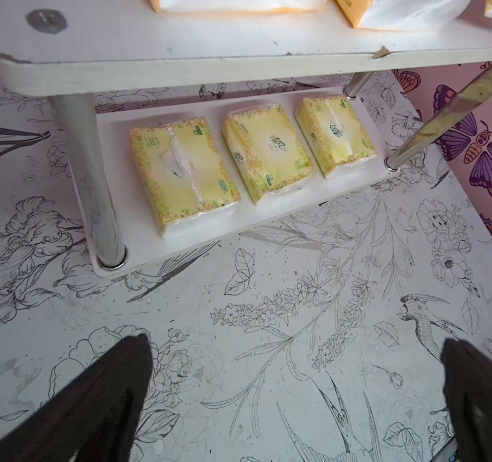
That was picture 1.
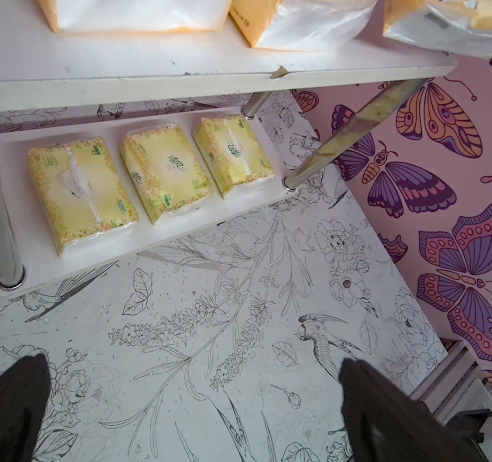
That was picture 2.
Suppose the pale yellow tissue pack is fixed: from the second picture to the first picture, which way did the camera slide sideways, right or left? left
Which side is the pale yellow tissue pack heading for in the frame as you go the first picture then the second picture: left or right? left
